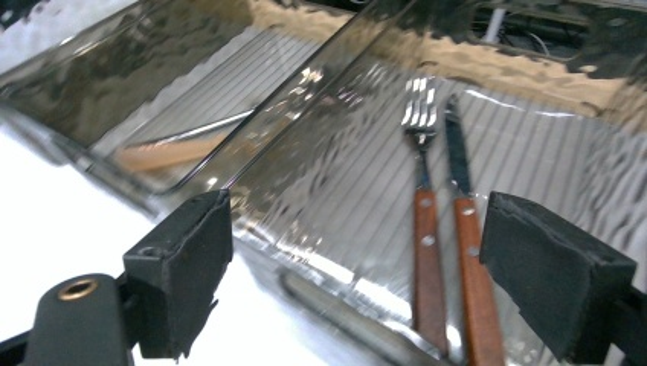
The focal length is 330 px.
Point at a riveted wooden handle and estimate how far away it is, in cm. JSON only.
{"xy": [429, 317], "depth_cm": 16.5}
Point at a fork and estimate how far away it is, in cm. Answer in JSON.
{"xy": [421, 113], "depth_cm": 27.2}
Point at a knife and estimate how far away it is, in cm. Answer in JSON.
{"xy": [479, 305], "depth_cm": 16.7}
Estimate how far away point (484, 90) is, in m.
0.28
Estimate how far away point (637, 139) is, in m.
0.17
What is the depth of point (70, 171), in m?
0.26
